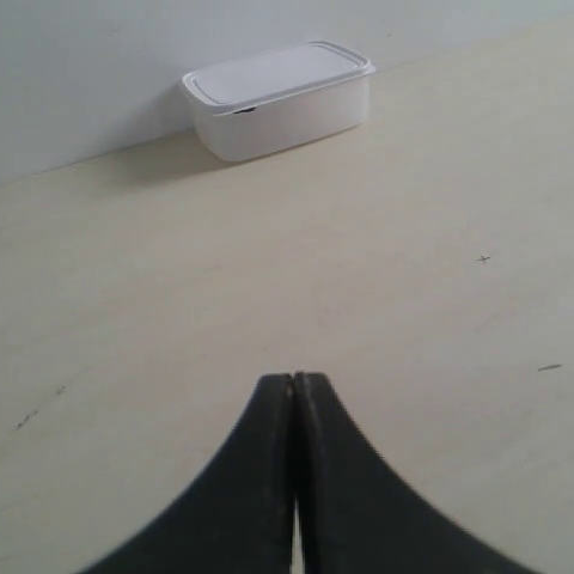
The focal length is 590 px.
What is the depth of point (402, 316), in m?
0.384
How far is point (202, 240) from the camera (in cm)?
48.8
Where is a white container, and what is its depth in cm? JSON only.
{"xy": [279, 99], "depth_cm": 56.4}
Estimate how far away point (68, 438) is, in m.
0.339
